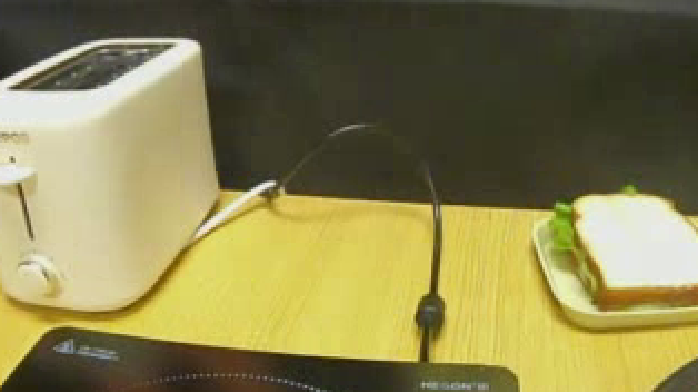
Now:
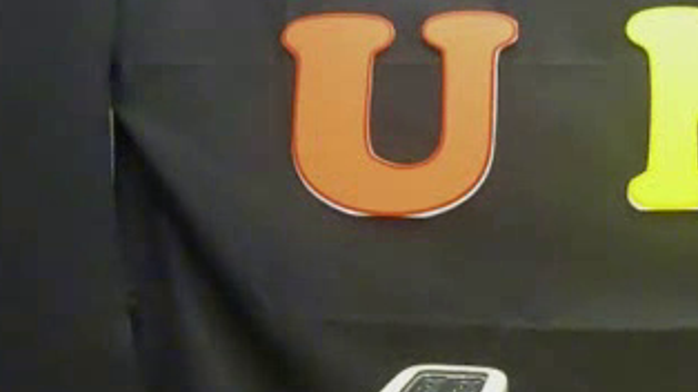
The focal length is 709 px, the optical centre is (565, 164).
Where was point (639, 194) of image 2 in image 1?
out of view
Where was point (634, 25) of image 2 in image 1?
out of view
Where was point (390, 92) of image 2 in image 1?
out of view
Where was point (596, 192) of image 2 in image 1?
out of view
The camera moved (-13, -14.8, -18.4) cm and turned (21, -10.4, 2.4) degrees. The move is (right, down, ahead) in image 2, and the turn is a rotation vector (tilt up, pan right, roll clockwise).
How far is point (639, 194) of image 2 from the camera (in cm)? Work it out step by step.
In image 1: out of view, so can't triangulate
Estimated depth ≈ 89.6 cm
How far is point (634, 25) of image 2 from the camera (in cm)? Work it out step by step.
In image 1: out of view, so can't triangulate
Estimated depth ≈ 90.3 cm
